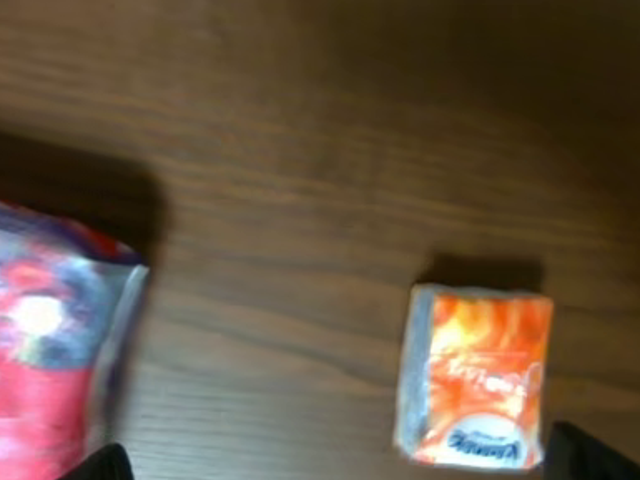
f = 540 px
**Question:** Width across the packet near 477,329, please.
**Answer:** Approx. 6 centimeters

